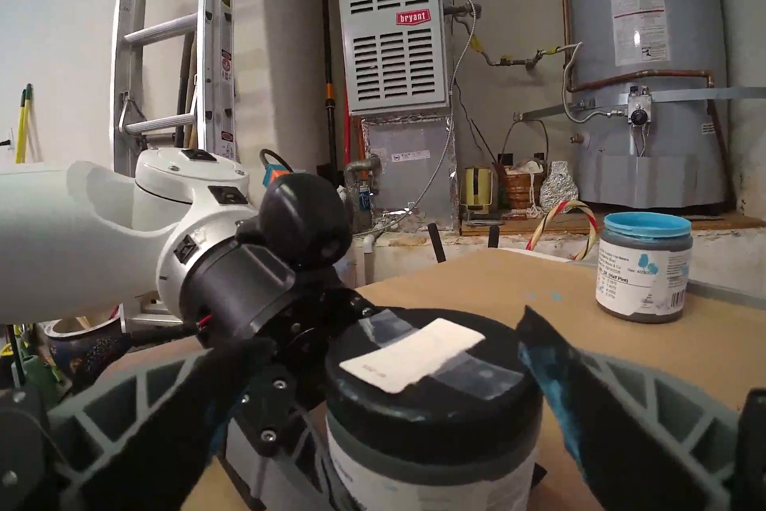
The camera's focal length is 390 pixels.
Query: For a 4 inches opening, is the paint jar at (x=644, y=245) narrow enough?
Result: Yes.
Query: Estimate depth: the paint jar at (x=644, y=245).
Result: 11.1 inches.
Query: Looking at this photo, what's the depth of the black lid at (x=437, y=425)?
Result: 3.6 inches.
